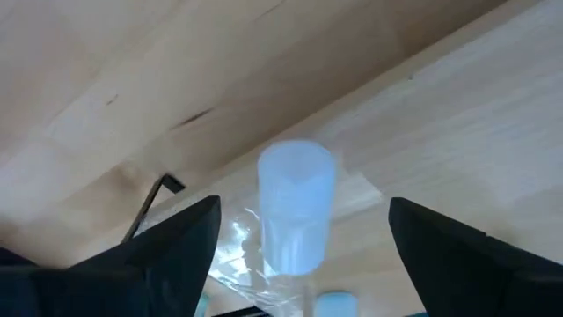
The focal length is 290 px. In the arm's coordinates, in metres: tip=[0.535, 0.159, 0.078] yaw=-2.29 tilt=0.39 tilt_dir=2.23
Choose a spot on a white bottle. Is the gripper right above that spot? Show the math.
White bottle: pixel (296, 162)
Where the gripper would land: (308, 186)
Error right in the picture ≈ -0.006 m
Error up in the picture ≈ 0.007 m
Picture right, in the arm's axes = (cos(yaw), sin(yaw)) = (cos(-2.29), sin(-2.29)) = (-0.659, -0.752)
Picture up, in the arm's axes = (-sin(yaw), cos(yaw)) = (0.752, -0.659)
Move = error right × picture right + error up × picture up = -0.006 × (-0.659, -0.752) + 0.007 × (0.752, -0.659) = (0.009, 0.000) m
Goal = tip + move = (0.535, 0.159) + (0.009, 0.000) = (0.544, 0.159) m
Distance to move = √(0.009² + 0.000²) = 0.009 m
Lined up (within 0.02 m)? 0.009 < 0.02, so yes
